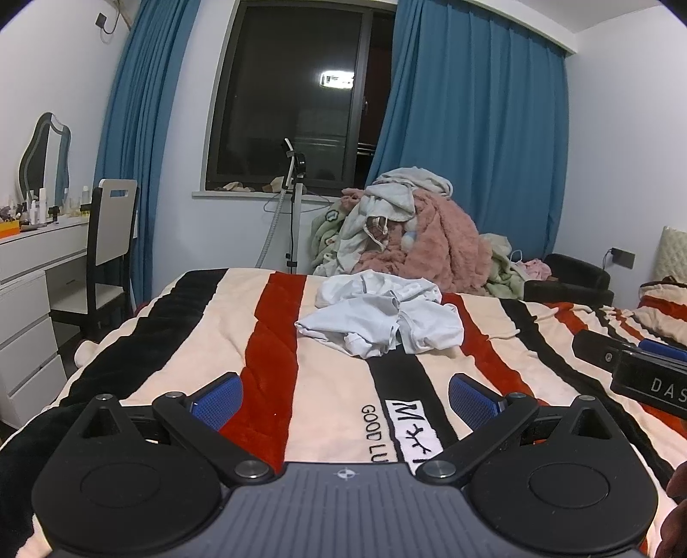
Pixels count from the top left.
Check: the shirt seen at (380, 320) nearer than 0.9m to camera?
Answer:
yes
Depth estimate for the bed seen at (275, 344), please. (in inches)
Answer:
The bed seen at (275, 344) sits about 19.4in away.
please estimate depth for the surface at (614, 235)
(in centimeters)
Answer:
Somewhere near 135.4cm.
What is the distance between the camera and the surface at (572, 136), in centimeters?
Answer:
Estimated at 161.8cm.
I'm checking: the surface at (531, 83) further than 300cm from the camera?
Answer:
no
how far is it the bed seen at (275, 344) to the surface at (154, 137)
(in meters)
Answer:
I'd say 1.787m.
